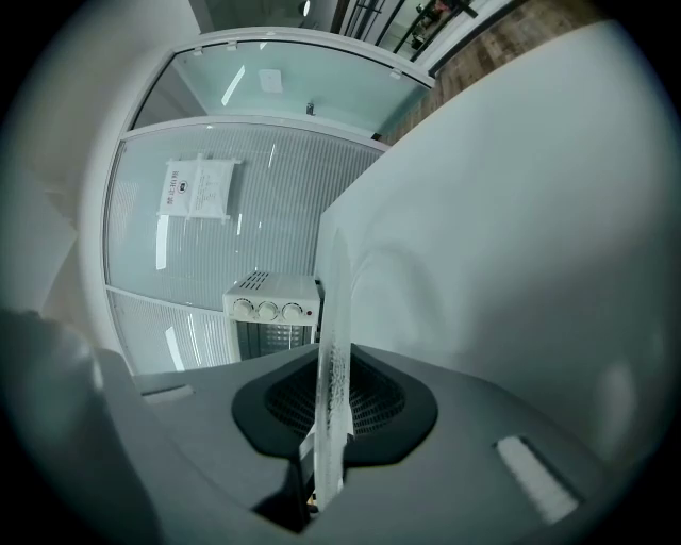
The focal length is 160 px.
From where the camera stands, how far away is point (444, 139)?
0.300 ft

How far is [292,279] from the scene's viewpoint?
0.538 metres

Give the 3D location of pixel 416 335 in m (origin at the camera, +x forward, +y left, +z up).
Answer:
(0.113, -0.058, -0.053)

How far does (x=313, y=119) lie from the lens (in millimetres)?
1450

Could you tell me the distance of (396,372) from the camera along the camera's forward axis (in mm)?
69

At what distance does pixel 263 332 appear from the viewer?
628 mm

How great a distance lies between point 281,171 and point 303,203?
0.680ft

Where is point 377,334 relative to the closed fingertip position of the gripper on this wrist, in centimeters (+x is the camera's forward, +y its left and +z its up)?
(6.2, -4.5, -2.2)

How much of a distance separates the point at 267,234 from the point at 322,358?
808 millimetres

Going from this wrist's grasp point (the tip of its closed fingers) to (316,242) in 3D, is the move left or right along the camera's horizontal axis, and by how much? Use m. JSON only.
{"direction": "left", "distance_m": 0.130}

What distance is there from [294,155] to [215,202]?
473 millimetres

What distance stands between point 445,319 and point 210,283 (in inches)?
39.97

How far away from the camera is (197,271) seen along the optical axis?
699 millimetres

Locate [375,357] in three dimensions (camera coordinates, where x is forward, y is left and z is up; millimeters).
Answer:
(84, -19, -52)

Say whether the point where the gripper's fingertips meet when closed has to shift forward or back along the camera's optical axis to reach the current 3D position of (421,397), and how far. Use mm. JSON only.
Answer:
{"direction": "back", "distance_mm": 57}

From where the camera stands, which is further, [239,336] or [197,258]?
[197,258]

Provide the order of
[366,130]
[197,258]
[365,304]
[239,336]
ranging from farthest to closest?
1. [366,130]
2. [197,258]
3. [239,336]
4. [365,304]

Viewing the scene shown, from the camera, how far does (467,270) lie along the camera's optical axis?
0.079 m

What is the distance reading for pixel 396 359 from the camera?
0.265ft

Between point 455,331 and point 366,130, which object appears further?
point 366,130

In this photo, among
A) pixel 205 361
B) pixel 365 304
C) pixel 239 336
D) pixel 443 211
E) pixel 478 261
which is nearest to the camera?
pixel 478 261

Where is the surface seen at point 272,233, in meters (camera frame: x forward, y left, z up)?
(0.774, 0.356, 0.172)

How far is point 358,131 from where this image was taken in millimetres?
1628

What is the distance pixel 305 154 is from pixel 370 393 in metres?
0.961

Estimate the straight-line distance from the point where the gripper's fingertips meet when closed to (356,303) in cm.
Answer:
12.8

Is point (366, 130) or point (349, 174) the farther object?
point (366, 130)
